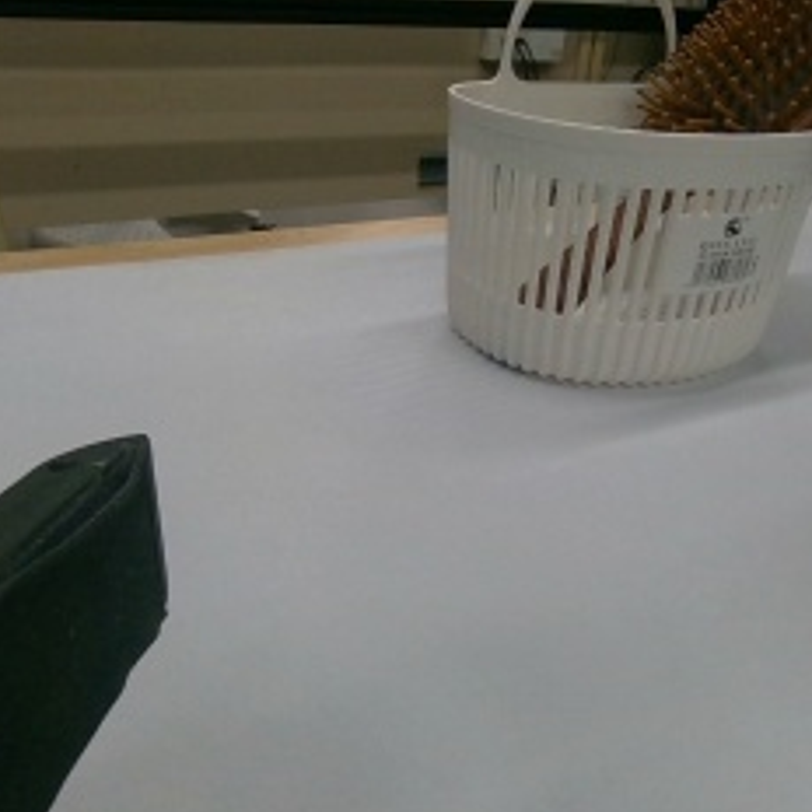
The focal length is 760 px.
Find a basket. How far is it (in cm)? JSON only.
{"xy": [642, 260], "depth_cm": 27.6}
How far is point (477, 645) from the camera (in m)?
0.19
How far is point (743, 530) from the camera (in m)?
0.24
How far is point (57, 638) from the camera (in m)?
0.07
